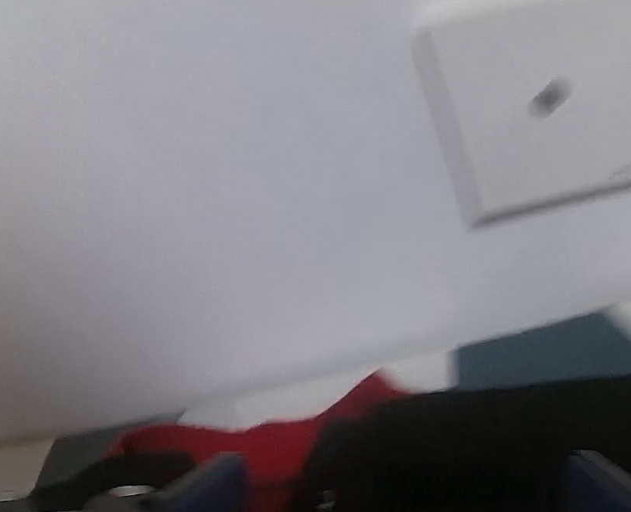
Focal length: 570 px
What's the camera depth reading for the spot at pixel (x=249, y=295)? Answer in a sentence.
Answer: The spot at pixel (x=249, y=295) lies at roughly 295 millimeters from the camera.
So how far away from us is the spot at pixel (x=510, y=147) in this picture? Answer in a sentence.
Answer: From where the picture was taken, the spot at pixel (x=510, y=147) is about 233 millimeters away.
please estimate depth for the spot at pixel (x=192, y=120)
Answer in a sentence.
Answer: The photo places the spot at pixel (x=192, y=120) at a depth of 248 millimeters.
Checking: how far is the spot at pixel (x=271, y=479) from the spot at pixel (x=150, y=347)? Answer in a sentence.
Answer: Measured point to point, the spot at pixel (x=271, y=479) and the spot at pixel (x=150, y=347) are 114 millimeters apart.
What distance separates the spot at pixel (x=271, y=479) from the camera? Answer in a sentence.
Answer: The spot at pixel (x=271, y=479) is at a depth of 254 millimeters.
